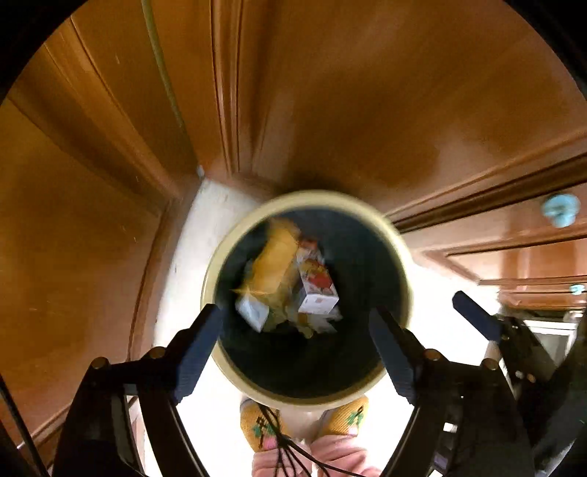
- The point at (x=335, y=382) closer than 0.2 m to the lens? Reply YES or NO.
- NO.
- In this picture, how far from the camera is the point at (x=321, y=403)? A rough figure will do.
- 0.20 m.
- Compute the depth of the point at (x=298, y=120) in camera coordinates. A rough figure will do.
- 0.18 m.
- Is the point at (x=248, y=411) nearer to the point the photo was taken from than the point at (x=422, y=120)? Reply YES or NO.
- NO.
